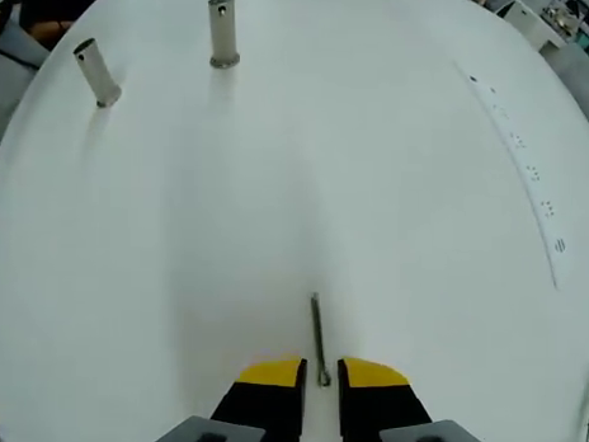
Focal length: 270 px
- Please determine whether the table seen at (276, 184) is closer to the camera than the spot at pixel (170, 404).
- no
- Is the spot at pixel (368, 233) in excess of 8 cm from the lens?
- yes
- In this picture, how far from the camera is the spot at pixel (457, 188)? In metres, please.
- 0.178 m
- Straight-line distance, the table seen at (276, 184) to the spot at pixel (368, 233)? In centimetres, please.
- 6.3 cm
